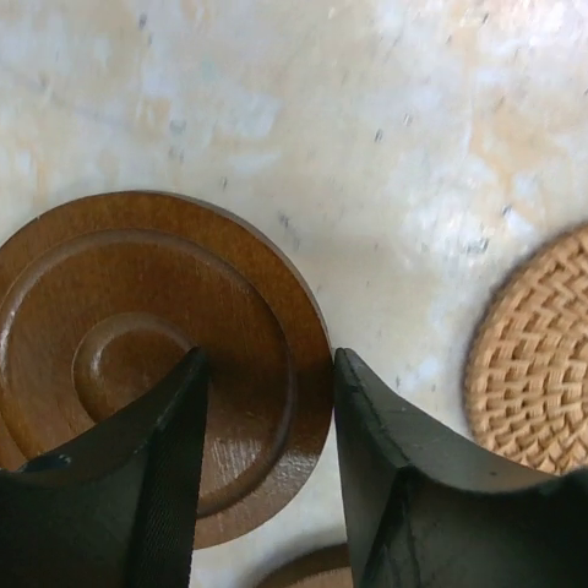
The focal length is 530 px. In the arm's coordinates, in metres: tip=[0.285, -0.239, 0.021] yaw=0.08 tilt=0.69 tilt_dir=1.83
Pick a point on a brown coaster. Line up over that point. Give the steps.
Brown coaster: at (135, 278)
Where the gripper would land: (272, 362)
Error right in the image ≈ -0.036 m
Error up in the image ≈ 0.024 m
Image right, in the arm's axes = (cos(yaw), sin(yaw)) = (cos(0.08), sin(0.08)) = (0.997, 0.080)
Image up, in the arm's axes = (-sin(yaw), cos(yaw)) = (-0.080, 0.997)
Move = error right * image right + error up * image up = -0.036 * (0.997, 0.080) + 0.024 * (-0.080, 0.997) = (-0.038, 0.021) m
New position = tip + move = (0.285, -0.239) + (-0.038, 0.021) = (0.247, -0.218) m
Distance to move = sqrt((-0.038)^2 + 0.021^2) = 0.043 m
Already lined up (within 0.02 m)? 0.043 >= 0.02, so no
